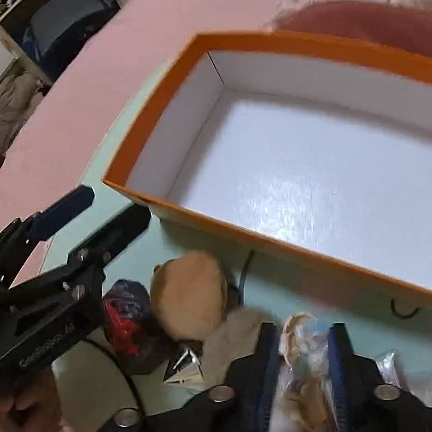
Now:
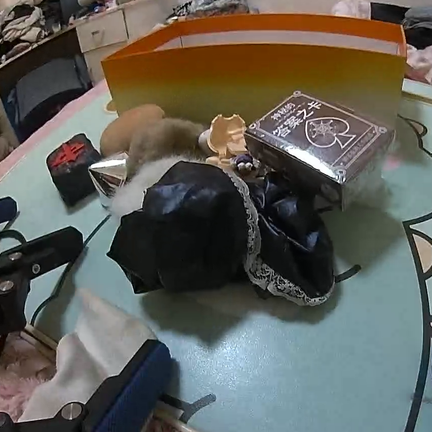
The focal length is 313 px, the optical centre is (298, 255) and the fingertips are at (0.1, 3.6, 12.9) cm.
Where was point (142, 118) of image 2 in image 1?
[202, 315]
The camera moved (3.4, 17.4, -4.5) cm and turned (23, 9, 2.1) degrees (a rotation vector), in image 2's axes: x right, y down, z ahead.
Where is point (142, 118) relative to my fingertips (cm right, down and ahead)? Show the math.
In image 1: (202, 315)
Lens distortion: too large to triangulate
Estimated depth: about 17.3 cm
Right of the camera: about -10.3 cm
Down from the camera: about -9.0 cm
Offset = (right, down, depth) - fingertips = (-10.3, -9.0, 17.3) - (0.1, 3.6, 12.9) = (-10.4, -12.6, 4.4) cm
Between the fingers? no
